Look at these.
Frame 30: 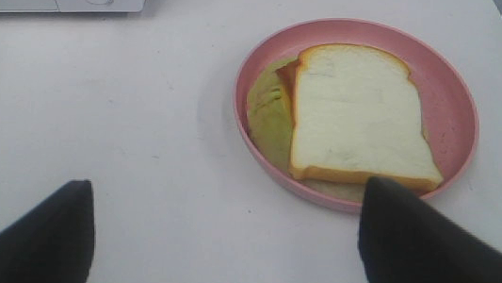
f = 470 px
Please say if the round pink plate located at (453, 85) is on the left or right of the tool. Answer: Right.
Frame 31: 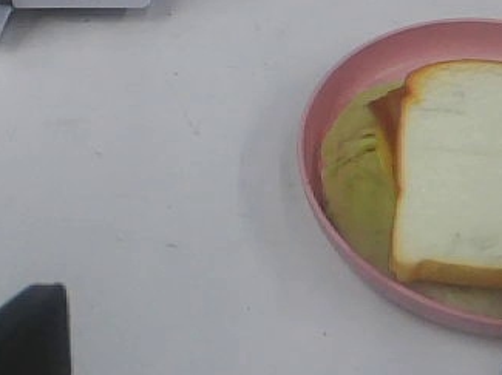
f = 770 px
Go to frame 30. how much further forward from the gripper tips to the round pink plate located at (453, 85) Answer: About 0.300 meters.
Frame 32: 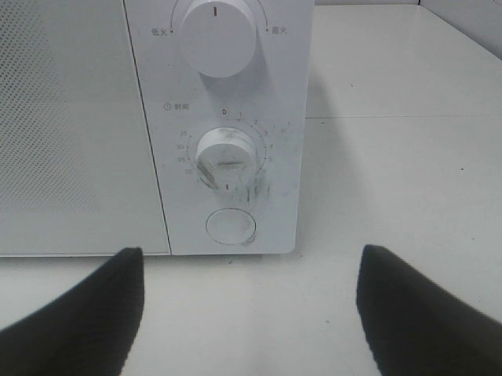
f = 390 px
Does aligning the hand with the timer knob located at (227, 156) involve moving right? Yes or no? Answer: No.
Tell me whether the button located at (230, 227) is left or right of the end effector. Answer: Left.
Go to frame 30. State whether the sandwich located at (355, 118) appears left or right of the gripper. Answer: Right.
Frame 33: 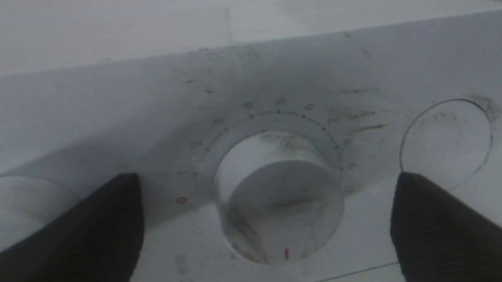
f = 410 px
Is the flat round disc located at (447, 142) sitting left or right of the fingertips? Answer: Right.
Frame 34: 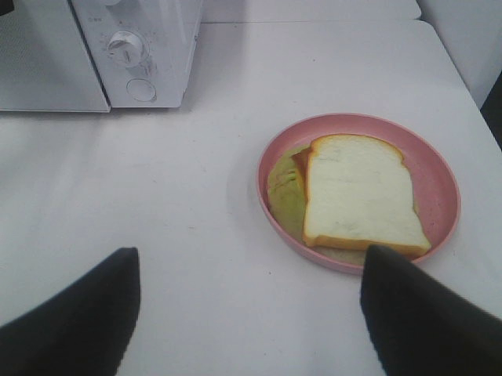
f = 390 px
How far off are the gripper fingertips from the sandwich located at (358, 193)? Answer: About 0.278 meters.
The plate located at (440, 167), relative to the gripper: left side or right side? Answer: Right.
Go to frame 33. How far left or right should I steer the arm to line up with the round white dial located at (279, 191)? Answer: Right: 0.004 meters.
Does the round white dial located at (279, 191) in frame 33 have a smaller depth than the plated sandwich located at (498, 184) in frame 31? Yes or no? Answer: Yes.
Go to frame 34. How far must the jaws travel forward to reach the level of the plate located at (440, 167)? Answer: About 0.300 meters.
